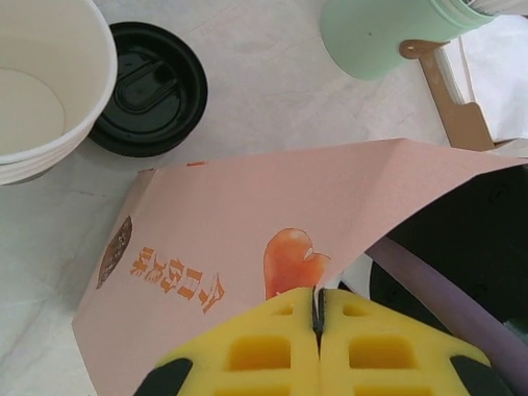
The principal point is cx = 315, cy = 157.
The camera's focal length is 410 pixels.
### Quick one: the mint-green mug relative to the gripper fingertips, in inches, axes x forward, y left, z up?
10.7, -2.9, 6.4

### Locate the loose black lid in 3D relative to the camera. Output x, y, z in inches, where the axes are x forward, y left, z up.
11.7, 4.8, 1.5

